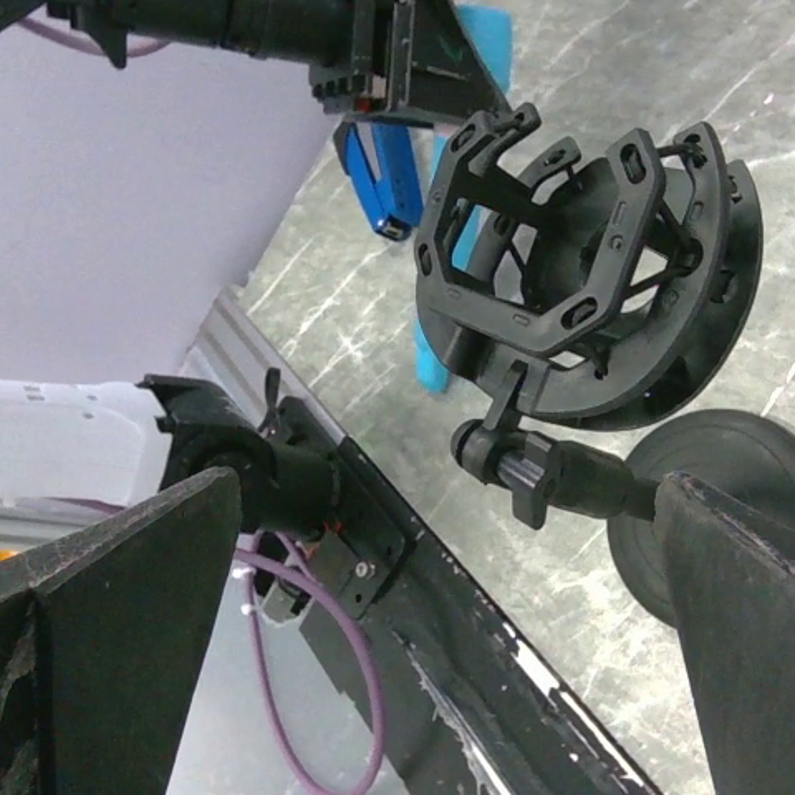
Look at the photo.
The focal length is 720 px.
Question: How far does the TCP still need to travel forward to reach the level of the blue handle at pixel [494, 48]? Tell me briefly.
Answer: 33.4 cm along the approach axis.

Question: For alignment with the blue handle at pixel [494, 48], would you move the gripper left or right? Tell me briefly.
Answer: Right!

